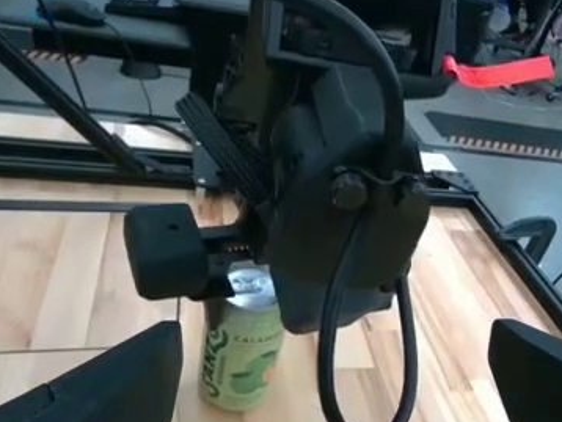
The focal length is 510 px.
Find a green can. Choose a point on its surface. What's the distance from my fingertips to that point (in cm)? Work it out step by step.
Where the fingertips would meet: pixel (344, 338), depth ≈ 10.9 cm
Green can: pixel (244, 339), depth ≈ 36.6 cm
Forward = object depth - fingertip depth = 36.6 - 10.9 = 25.7 cm
Right of the fingertips ≈ -4.7 cm
Down from the fingertips ≈ 4.5 cm
Distance = sqrt(forward^2 + right^2 + down^2) = sqrt(25.7^2 + (-4.7)^2 + 4.5^2) = 26.5 cm
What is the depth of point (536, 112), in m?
4.05
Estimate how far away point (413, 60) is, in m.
0.22
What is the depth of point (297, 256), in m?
0.20
